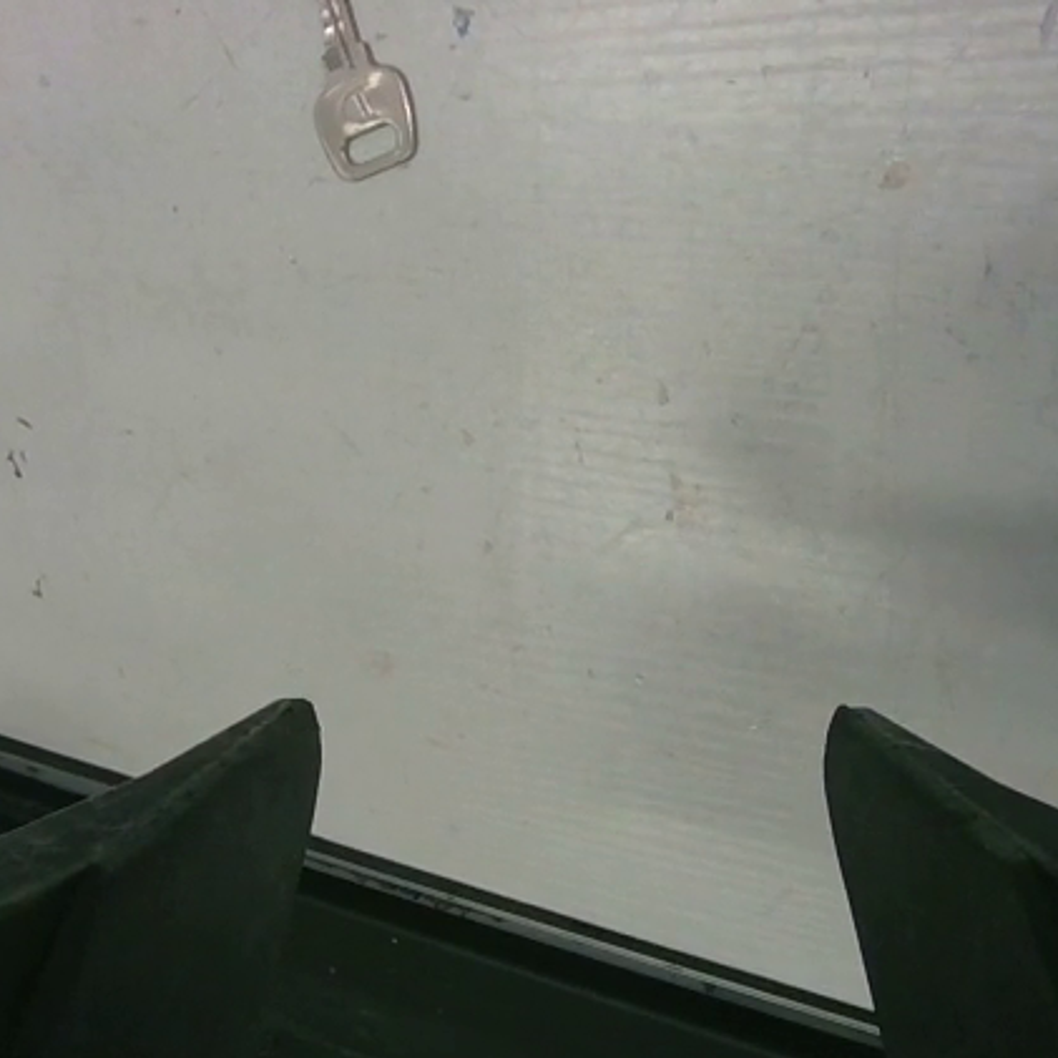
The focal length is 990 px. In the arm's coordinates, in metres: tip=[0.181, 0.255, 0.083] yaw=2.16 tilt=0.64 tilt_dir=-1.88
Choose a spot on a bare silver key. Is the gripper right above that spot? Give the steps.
Bare silver key: at (363, 106)
Where the gripper would land: (732, 558)
Error right in the picture ≈ -0.089 m
Error up in the picture ≈ 0.092 m
Picture right, in the arm's axes = (cos(yaw), sin(yaw)) = (cos(2.16), sin(2.16)) = (-0.556, 0.831)
Picture up, in the arm's axes = (-sin(yaw), cos(yaw)) = (-0.831, -0.556)
Move = error right × picture right + error up × picture up = -0.089 × (-0.556, 0.831) + 0.092 × (-0.831, -0.556) = (-0.027, -0.125) m
Goal = tip + move = (0.181, 0.255) + (-0.027, -0.125) = (0.154, 0.130) m
Distance to move = √((-0.027)² + (-0.125)²) = 0.128 m
Lined up (within 0.02 m)? 0.128 ≥ 0.02, so no
